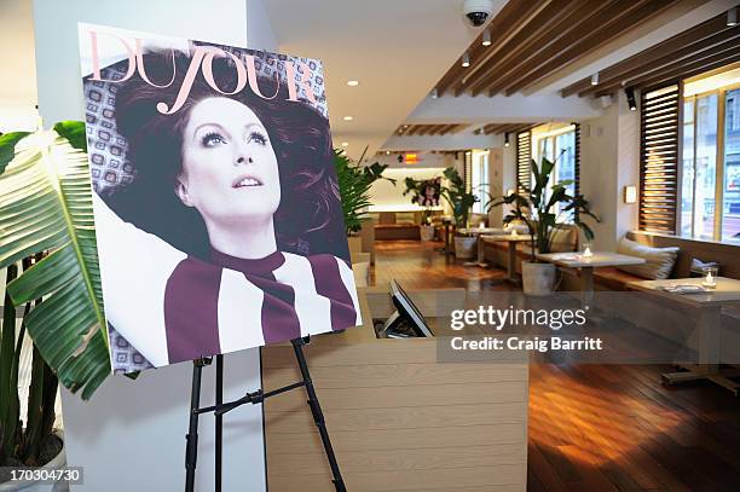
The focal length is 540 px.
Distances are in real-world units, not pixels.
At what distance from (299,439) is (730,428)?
260 centimetres

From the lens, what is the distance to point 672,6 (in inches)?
149

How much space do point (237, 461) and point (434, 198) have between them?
1304 centimetres

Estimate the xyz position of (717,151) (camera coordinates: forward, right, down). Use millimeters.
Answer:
(5824, 3759, -1020)

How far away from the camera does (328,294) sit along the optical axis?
5.26 feet

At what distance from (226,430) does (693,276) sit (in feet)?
16.3

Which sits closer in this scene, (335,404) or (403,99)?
(335,404)

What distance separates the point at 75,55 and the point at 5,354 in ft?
3.45

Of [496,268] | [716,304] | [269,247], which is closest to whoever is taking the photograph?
[269,247]

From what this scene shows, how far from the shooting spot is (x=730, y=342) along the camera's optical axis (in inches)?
173

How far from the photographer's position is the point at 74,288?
1.38 m

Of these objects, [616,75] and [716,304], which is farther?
[616,75]

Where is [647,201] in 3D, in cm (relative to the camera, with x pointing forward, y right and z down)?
(674, 347, -56)

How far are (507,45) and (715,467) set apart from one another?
3.58 meters

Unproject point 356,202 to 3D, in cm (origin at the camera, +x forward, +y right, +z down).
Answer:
(256, -7, -21)

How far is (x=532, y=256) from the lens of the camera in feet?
24.7

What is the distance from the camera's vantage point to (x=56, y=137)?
156 centimetres

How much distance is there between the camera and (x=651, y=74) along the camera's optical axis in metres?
5.95

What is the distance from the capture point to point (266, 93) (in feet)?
5.28

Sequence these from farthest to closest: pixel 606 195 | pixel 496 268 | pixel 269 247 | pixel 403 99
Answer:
pixel 496 268
pixel 606 195
pixel 403 99
pixel 269 247

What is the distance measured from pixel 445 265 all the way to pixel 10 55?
7897mm

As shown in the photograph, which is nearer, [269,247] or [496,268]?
[269,247]

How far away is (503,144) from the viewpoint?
1138cm
